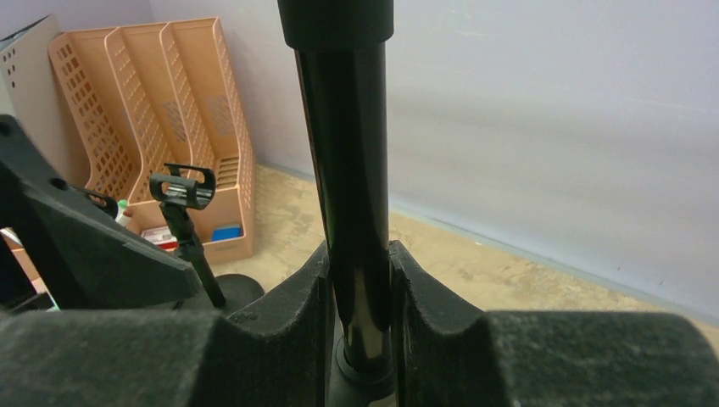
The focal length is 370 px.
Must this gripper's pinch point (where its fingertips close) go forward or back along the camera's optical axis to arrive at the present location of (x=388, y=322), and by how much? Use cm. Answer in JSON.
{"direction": "back", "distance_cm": 2.2}

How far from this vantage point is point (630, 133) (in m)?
0.411

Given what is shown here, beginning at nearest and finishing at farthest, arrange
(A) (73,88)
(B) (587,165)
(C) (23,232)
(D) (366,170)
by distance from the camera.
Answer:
(D) (366,170)
(C) (23,232)
(B) (587,165)
(A) (73,88)

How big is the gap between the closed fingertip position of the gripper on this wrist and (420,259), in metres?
0.405

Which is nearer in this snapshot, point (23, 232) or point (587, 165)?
point (23, 232)

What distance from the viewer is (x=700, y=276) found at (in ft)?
1.472

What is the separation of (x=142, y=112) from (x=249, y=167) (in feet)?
0.669

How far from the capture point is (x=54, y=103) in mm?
554

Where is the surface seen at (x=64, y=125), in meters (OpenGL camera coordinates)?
(-0.475, 0.132, -0.571)

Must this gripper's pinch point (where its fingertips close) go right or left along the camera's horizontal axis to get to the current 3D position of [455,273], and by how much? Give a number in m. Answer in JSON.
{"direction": "right", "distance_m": 0.127}

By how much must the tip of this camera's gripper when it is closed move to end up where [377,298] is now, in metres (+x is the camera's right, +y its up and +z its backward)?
(0.005, -0.013, 0.033)

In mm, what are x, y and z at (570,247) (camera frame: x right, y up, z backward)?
(290, -53, -520)

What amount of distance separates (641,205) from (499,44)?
0.852 ft

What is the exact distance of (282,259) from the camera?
1.825ft

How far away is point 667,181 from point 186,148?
77.7cm

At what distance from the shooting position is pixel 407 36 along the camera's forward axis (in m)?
0.496

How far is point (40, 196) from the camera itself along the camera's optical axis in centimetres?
15.7

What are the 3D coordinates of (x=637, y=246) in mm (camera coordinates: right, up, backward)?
(349, -47, -469)

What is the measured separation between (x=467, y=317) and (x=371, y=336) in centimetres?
6.0

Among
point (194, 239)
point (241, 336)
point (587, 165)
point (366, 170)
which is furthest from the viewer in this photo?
point (587, 165)

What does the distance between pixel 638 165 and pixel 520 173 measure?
13.3 cm

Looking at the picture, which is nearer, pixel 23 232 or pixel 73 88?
pixel 23 232

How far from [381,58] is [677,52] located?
42.8 centimetres

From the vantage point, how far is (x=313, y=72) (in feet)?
0.247

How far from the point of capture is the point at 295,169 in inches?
30.17

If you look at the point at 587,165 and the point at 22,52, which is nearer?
the point at 587,165

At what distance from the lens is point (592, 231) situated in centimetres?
49.1
